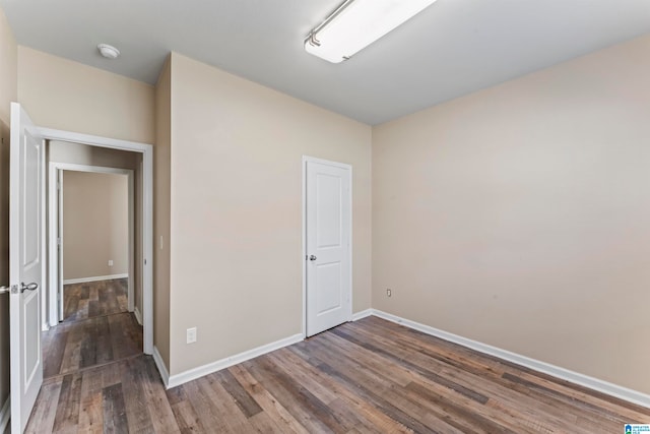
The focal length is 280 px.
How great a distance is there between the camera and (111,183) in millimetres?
6191

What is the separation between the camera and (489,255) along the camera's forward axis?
9.32ft

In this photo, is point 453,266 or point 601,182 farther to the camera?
point 453,266

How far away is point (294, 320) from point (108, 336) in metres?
2.15

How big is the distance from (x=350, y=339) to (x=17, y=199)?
118 inches

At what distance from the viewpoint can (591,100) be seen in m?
2.26

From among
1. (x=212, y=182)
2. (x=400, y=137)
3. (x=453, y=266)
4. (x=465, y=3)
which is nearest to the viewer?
(x=465, y=3)

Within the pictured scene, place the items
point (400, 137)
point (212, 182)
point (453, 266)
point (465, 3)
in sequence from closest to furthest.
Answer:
point (465, 3)
point (212, 182)
point (453, 266)
point (400, 137)

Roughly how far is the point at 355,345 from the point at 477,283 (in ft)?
4.77

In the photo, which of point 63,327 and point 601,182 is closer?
point 601,182

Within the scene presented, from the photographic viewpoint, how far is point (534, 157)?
255 cm

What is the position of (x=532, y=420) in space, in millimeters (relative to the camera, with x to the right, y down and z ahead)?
(1427, 1395, 1909)

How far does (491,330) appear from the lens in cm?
282

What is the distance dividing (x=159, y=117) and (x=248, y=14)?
4.35 feet

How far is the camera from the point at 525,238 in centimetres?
260

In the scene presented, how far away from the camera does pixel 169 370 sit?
7.42 feet

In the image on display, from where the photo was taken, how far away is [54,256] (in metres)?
3.51

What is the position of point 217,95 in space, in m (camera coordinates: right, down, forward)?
(-0.97, -1.11, 2.53)

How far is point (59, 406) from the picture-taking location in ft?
6.59

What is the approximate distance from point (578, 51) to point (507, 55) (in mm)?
535

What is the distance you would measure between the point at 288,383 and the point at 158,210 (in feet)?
6.29

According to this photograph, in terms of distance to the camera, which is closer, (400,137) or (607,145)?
(607,145)

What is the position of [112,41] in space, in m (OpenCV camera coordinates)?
(-1.60, -1.32, 2.09)
